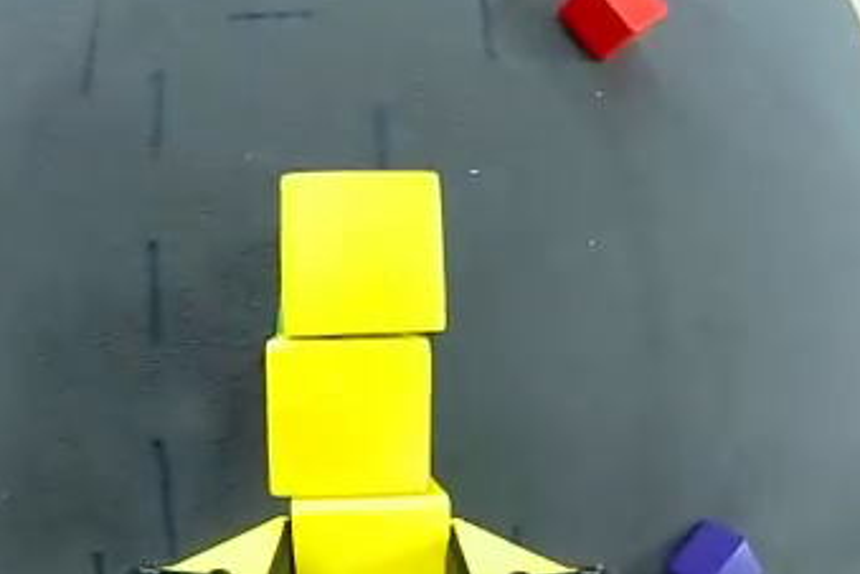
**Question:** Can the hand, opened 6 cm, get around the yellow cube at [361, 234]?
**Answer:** yep

